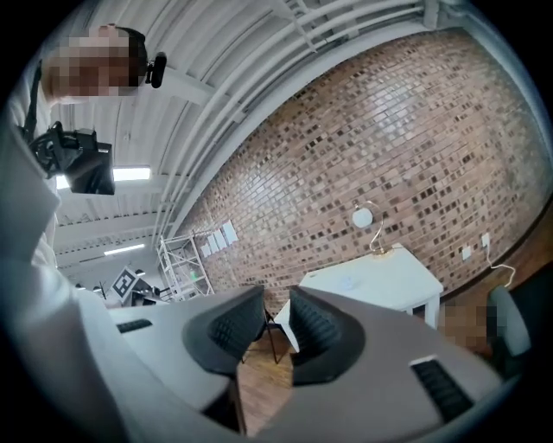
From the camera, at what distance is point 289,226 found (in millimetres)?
1249

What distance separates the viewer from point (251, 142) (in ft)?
4.52

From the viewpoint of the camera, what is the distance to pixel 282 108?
1.12 m

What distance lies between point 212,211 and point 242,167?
0.88m

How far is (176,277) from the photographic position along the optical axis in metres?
2.09

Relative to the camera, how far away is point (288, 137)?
3.722 ft

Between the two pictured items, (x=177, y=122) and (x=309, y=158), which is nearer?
(x=309, y=158)

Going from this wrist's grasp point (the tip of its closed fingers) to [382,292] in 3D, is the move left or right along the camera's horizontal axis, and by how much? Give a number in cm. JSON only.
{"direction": "right", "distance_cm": 49.5}

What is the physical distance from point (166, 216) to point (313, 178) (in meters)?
3.21

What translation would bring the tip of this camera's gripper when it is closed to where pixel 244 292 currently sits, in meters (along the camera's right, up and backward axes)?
(-0.017, -0.003, 0.014)

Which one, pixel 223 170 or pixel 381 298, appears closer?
pixel 381 298

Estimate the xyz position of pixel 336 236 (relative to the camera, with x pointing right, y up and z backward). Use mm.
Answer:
(509, -139, -1024)

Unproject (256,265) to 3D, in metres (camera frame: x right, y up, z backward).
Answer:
(-0.240, -0.560, -1.550)

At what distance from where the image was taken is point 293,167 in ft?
3.78

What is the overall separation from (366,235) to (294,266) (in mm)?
738

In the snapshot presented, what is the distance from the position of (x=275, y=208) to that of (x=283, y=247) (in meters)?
0.41

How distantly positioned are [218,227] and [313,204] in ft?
4.78

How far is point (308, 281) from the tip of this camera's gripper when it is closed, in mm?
995

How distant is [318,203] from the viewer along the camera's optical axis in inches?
42.30

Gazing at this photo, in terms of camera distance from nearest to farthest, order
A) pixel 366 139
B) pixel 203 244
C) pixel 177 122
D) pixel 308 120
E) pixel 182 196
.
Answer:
pixel 366 139
pixel 308 120
pixel 177 122
pixel 203 244
pixel 182 196

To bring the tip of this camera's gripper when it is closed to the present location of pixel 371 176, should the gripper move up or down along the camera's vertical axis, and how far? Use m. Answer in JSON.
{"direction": "up", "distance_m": 0.377}

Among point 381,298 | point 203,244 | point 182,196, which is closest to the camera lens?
point 381,298

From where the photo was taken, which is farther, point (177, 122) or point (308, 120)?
point (177, 122)

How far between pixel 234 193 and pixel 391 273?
1.68 m

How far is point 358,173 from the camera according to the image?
0.87 m

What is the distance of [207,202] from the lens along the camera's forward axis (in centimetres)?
196.4

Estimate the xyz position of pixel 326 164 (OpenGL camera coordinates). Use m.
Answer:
(0.420, 0.459, -0.994)
